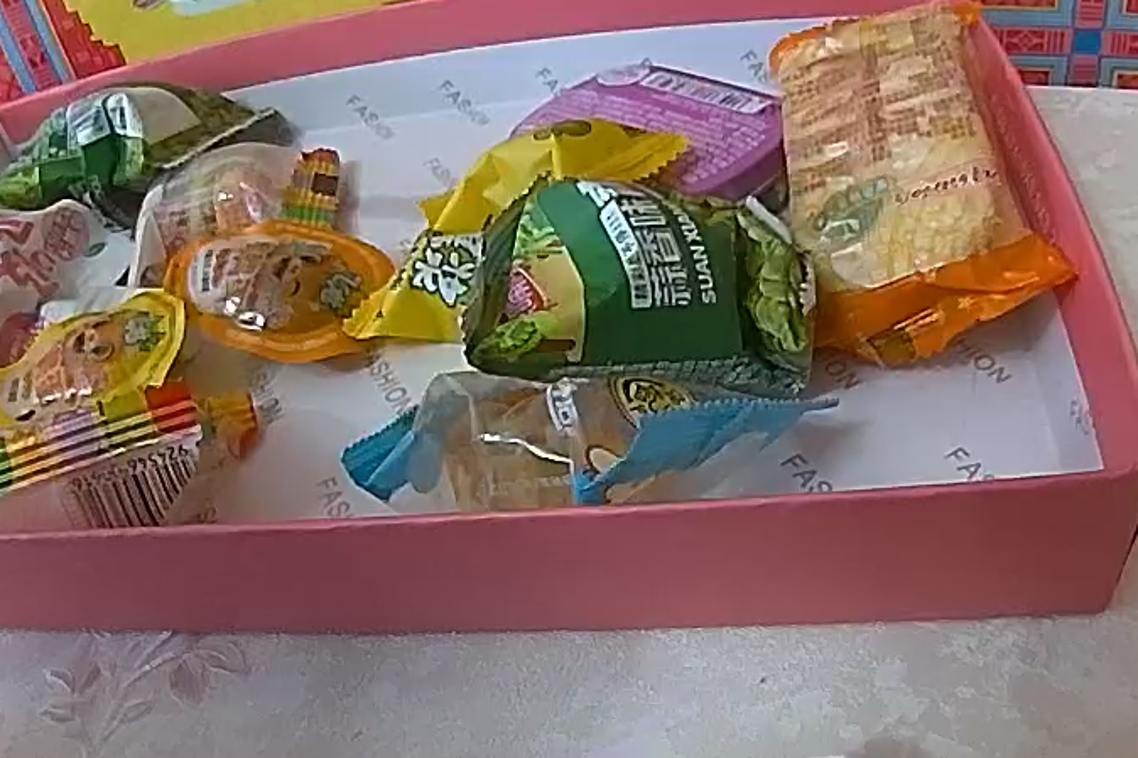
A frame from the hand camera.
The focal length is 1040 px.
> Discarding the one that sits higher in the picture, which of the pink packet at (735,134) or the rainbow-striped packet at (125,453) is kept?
The rainbow-striped packet
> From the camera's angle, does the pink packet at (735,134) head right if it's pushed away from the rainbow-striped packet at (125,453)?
Yes
